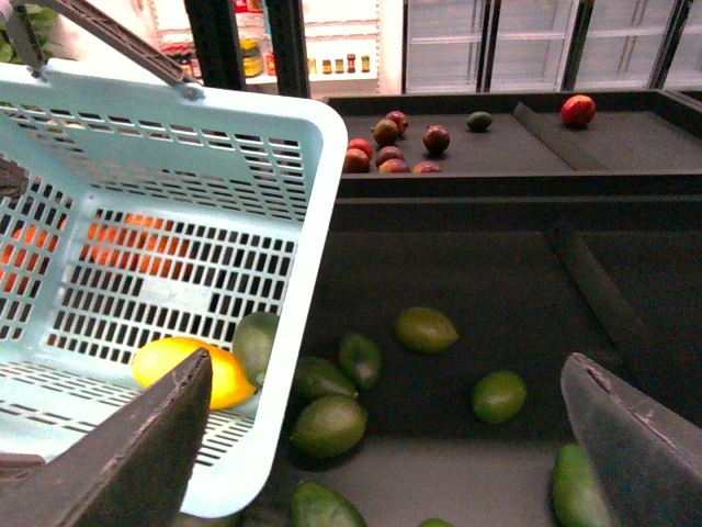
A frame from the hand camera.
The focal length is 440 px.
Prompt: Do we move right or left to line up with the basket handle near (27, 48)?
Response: Left, I think.

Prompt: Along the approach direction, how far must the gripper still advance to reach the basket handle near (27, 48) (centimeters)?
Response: Around 27.6 cm forward.

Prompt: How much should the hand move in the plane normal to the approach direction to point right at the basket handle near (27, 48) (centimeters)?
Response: It's 24.4 cm left and 5.0 cm up.

